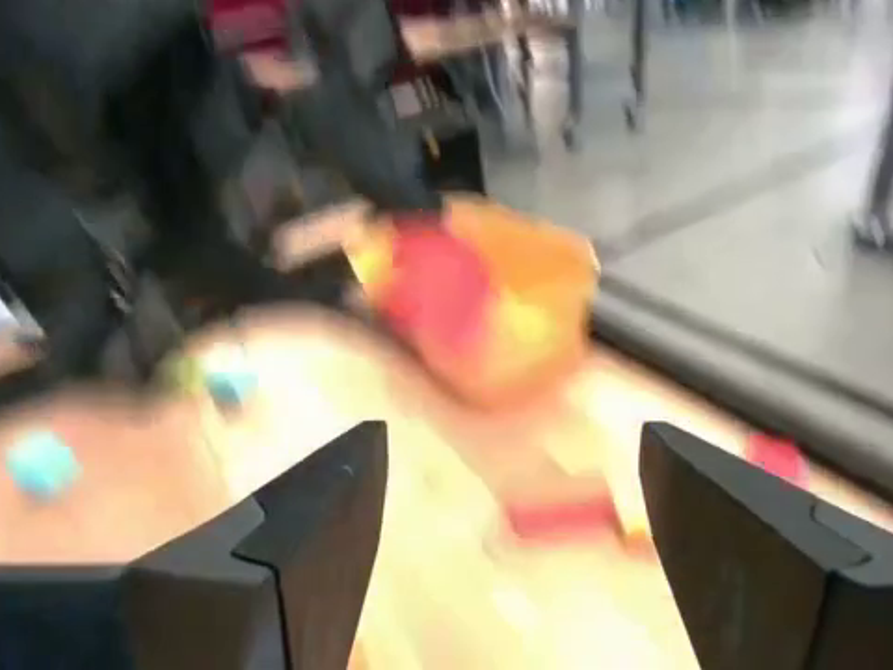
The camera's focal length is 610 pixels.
the blue block seen at x=45, y=466 grasp width: 4.8 centimetres
distant one of the red block seen at x=773, y=453, the blue block seen at x=45, y=466: the blue block
